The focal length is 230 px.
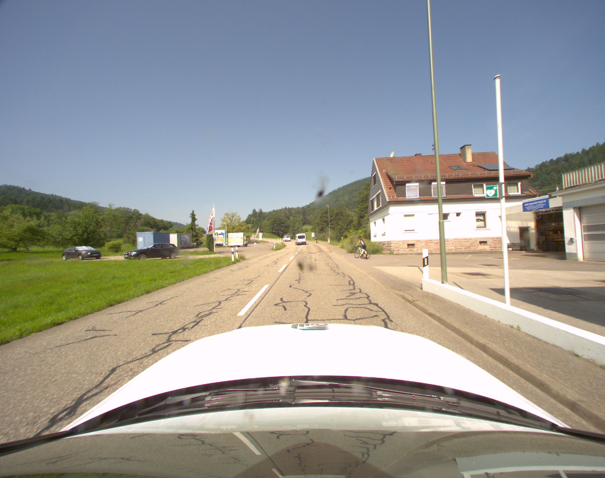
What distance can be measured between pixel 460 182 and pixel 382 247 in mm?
9242

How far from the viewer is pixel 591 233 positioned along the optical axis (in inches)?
489

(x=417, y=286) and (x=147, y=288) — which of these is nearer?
(x=417, y=286)

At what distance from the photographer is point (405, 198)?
21016 mm

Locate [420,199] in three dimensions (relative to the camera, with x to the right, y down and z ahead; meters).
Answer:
(10.49, -3.50, 20.83)

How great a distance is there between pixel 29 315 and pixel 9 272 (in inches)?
581

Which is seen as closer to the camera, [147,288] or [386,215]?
[147,288]

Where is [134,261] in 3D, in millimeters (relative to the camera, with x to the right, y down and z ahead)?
(-14187, 1905, 18595)

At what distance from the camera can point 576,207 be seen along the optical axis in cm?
1284

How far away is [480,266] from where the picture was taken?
11.5m

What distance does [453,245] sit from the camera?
823 inches

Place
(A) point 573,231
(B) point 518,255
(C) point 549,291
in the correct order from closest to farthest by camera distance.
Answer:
(C) point 549,291 → (A) point 573,231 → (B) point 518,255

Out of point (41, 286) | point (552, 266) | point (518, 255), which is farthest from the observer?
point (518, 255)

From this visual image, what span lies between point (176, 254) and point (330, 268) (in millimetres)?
19309

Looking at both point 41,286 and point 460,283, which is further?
point 41,286

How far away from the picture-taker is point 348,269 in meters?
10.6

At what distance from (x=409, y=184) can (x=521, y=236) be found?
11.1 m

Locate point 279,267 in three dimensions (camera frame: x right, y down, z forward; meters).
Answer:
(-1.37, 1.53, 11.60)

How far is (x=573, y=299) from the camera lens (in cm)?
544

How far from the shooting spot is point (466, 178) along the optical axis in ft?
68.2

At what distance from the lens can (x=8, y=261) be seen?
22691mm

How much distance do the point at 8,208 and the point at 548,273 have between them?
55.8 meters

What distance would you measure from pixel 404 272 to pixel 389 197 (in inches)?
527
